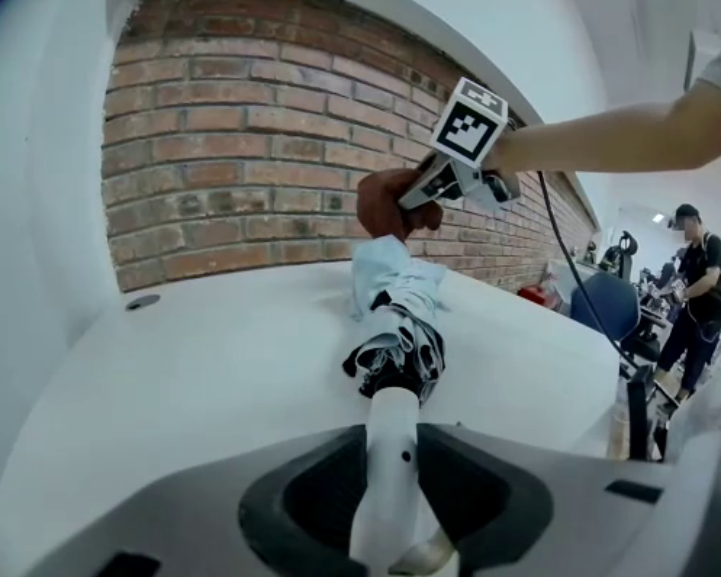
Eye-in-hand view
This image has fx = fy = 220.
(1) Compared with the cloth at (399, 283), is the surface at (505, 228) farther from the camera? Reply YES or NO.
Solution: YES
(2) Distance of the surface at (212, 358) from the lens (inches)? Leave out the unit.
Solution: 8.0
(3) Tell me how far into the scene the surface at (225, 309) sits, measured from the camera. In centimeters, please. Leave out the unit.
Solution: 30.8
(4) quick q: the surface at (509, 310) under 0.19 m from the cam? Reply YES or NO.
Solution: NO
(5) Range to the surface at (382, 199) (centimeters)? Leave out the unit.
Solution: 34.5
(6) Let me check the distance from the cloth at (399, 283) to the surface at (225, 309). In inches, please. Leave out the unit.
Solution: 10.2
